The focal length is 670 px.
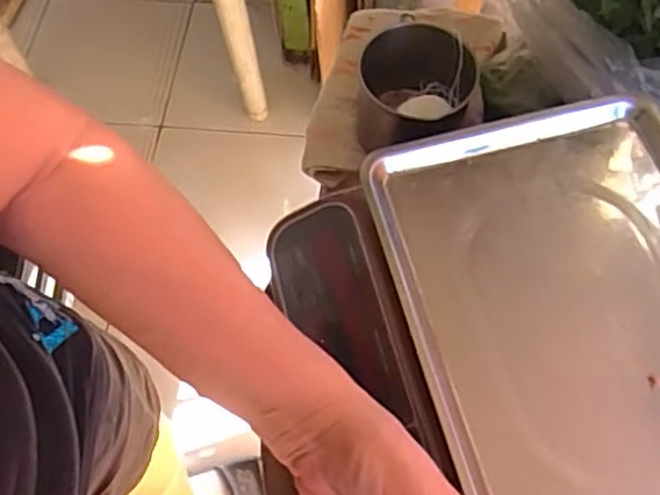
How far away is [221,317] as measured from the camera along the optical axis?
1.165 feet

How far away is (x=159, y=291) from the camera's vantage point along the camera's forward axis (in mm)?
352

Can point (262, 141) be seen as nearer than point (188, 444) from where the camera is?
No

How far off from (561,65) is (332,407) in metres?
0.399

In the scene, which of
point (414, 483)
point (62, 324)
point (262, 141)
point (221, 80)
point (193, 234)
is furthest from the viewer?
point (221, 80)

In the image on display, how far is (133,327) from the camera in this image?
0.369 meters

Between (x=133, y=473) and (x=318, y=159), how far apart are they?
359 millimetres

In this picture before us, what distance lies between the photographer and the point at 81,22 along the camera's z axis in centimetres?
179.3

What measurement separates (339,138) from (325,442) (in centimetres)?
43.2

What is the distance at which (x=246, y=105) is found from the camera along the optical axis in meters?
1.469

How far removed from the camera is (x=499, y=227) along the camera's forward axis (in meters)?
0.490

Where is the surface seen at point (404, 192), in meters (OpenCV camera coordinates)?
(0.055, -0.041, 0.497)

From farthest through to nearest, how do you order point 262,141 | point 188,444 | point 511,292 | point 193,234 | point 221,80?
point 221,80
point 262,141
point 188,444
point 511,292
point 193,234

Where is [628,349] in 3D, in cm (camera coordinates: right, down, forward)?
(19.9, 6.8, 45.5)

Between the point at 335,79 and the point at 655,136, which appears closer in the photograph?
the point at 655,136

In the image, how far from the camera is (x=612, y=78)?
0.533 m

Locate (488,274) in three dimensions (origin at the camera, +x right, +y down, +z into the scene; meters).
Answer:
(0.112, 0.019, 0.479)

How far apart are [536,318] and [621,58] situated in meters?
0.232

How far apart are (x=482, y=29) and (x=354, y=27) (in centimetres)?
15.0

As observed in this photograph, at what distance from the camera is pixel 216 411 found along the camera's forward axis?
1299mm

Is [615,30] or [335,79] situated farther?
[335,79]

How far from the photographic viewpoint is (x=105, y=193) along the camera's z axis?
1.143ft
